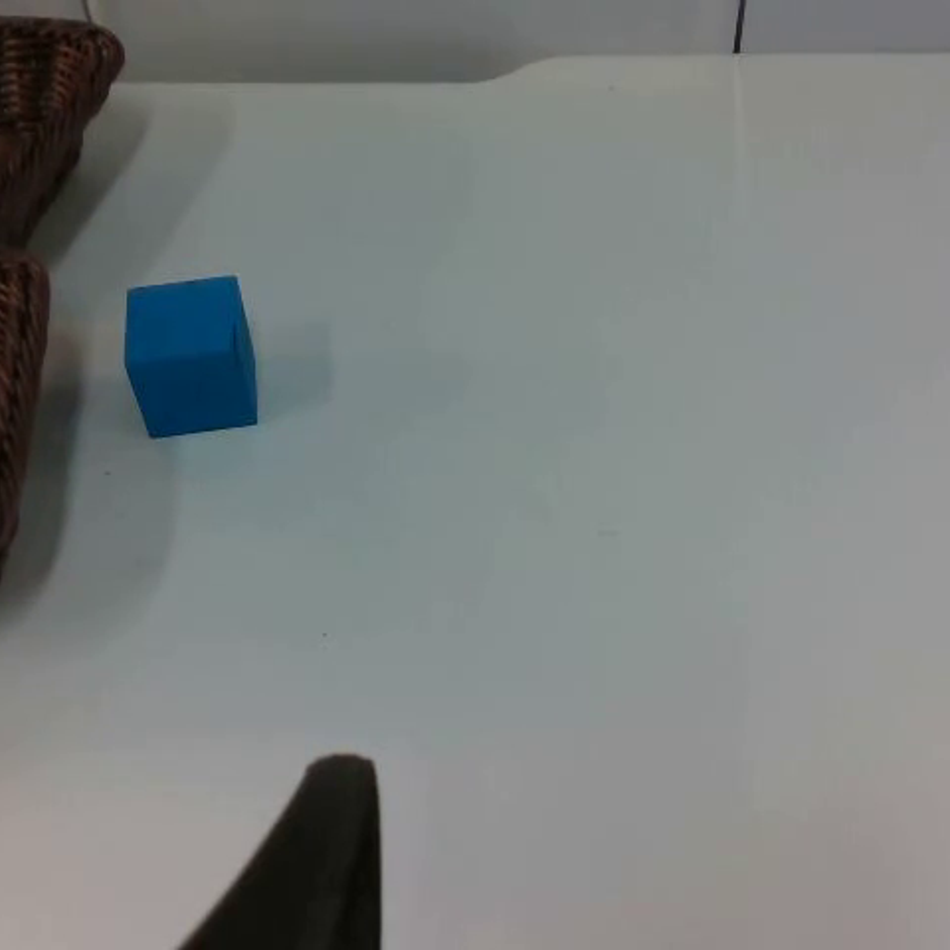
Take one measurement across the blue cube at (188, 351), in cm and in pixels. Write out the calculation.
Physical size ≈ 6.6 cm
Opposite edges: (180, 284), (198, 429)
Size in the image = √((198 - 180)² + (429 - 284)²) = 146 px
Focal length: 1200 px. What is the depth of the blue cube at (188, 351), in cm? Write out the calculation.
Depth = focal length · physical size / size in the image = 1200 · 6.6 / 146 = 54.2 cm
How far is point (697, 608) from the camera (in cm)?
47.6
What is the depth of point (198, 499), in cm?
53.1
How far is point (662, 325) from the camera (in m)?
0.585
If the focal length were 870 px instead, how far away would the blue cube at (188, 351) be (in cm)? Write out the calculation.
Depth = focal length · physical size / size in the image = 870 · 6.6 / 146 = 39.3 cm
